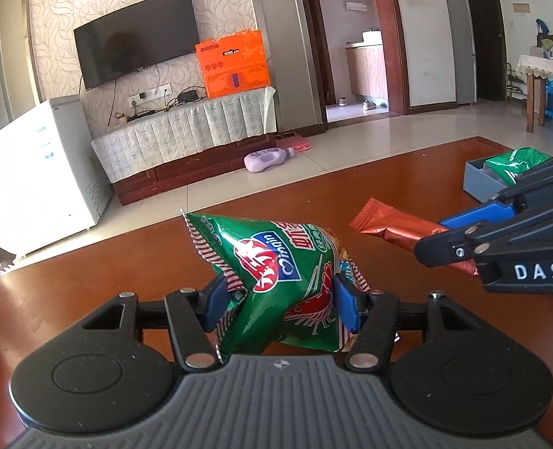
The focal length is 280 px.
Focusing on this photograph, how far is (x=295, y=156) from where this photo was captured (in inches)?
72.46

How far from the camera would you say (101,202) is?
5.320ft

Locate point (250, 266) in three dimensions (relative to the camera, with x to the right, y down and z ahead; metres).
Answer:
(-0.013, 0.021, 0.139)

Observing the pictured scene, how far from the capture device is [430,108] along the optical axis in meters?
2.466

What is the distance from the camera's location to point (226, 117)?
160.1 centimetres

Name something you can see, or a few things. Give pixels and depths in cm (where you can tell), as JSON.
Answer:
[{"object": "white freezer", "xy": [39, 166]}, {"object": "green prawn-cracker bag", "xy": [272, 274], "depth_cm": 12.8}, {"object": "red packet", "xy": [391, 225], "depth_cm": 17.1}, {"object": "brown table", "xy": [320, 203], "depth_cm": 35.4}, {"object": "TV cabinet", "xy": [180, 136], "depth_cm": 158.3}]

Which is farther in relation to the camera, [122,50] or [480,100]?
[480,100]

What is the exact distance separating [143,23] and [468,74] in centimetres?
352.5

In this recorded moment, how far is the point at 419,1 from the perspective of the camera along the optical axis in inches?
72.48

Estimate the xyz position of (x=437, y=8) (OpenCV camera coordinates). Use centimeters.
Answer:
(174.2, -233.4, 191.1)

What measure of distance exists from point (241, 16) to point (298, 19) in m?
0.445

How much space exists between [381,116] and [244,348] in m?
2.848

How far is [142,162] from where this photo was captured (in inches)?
62.63

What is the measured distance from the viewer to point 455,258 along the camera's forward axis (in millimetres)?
121

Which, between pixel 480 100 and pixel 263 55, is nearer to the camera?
pixel 263 55

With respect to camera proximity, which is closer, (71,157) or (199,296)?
(199,296)

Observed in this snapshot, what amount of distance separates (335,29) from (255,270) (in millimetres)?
3866

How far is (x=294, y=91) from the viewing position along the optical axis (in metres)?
2.002
